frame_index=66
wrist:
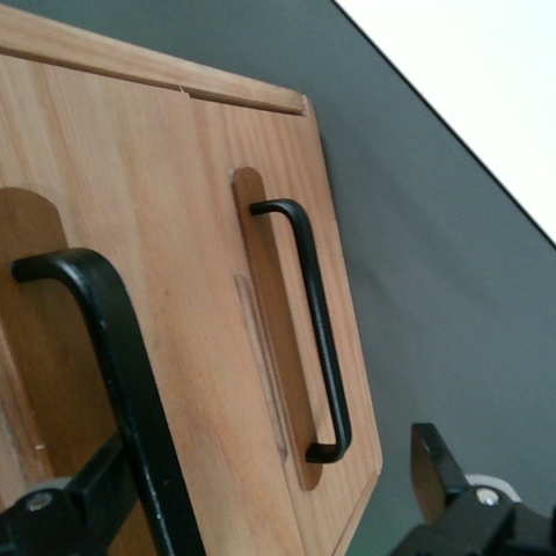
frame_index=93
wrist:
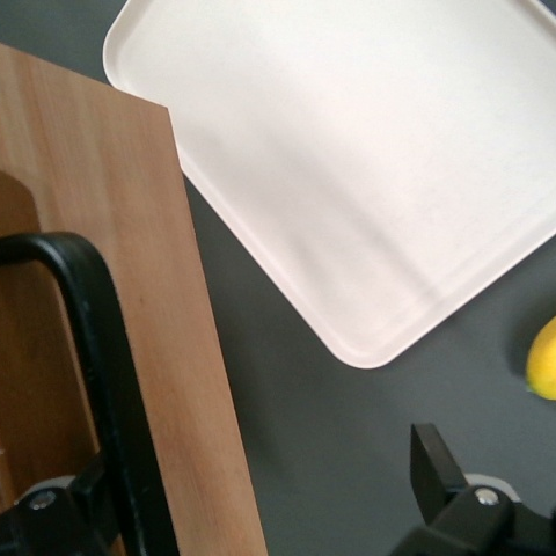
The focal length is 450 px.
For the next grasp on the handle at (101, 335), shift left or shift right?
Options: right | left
left
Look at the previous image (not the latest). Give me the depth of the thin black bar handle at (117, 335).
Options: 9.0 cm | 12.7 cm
12.7 cm
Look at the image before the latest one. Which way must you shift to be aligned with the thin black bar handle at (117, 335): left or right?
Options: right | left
left
